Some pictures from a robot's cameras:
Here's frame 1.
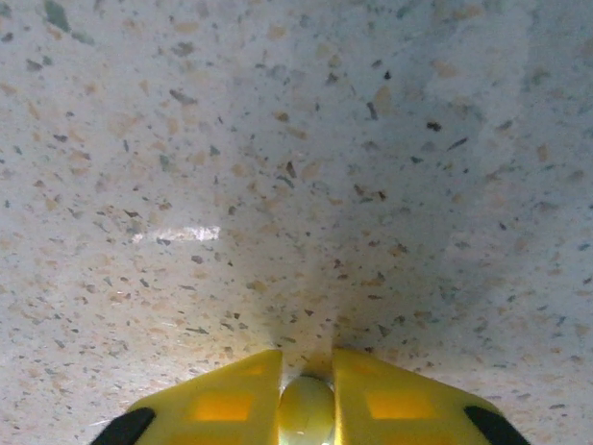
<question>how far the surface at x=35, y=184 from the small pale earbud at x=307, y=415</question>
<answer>approximately 7.5cm</answer>
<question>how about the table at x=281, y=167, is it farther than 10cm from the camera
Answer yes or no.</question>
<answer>no</answer>
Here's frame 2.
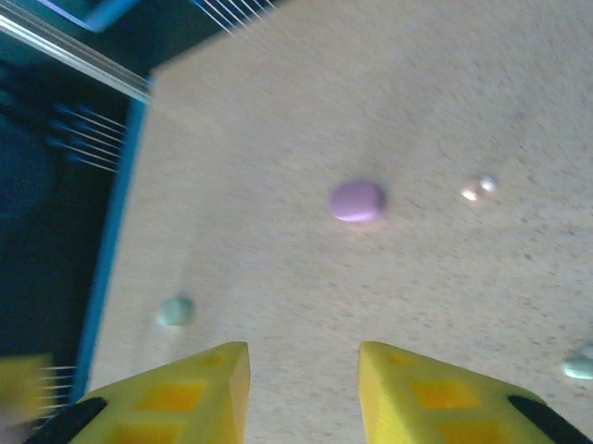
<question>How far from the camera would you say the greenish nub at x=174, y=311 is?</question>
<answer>approximately 53.1cm</answer>
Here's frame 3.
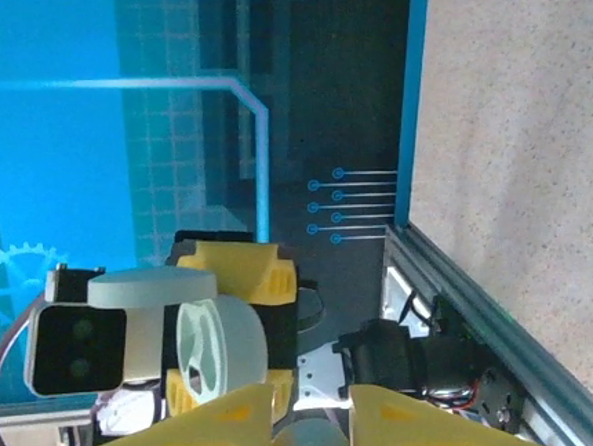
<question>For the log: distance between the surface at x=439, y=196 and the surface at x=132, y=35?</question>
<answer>approximately 46.4cm</answer>
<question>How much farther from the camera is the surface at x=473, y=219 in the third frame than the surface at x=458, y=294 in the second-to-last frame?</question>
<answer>27.2cm</answer>
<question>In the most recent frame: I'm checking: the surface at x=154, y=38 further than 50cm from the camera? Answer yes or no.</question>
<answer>yes</answer>
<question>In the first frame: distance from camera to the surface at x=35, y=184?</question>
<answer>approximately 7.4cm</answer>
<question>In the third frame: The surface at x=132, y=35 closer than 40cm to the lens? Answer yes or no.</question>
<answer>no</answer>
